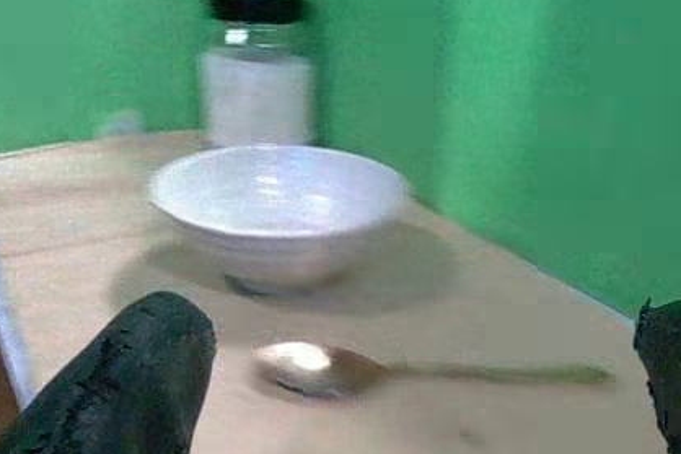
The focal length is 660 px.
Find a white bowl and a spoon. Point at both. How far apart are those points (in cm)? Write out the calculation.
White bowl: at (285, 217), depth ~ 47.1 cm
Spoon: at (310, 368), depth ~ 34.4 cm
Gap across the image ~ 9.5 cm
Depth gap = 47.1 - 34.4 = 12.7 cm
Total distance = sqrt(gap across the image**2 + depth gap**2) = sqrt(9.5**2 + 12.7**2) = 15.9 cm
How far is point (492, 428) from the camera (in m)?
0.311
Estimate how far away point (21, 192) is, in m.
0.529
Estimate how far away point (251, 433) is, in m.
0.299
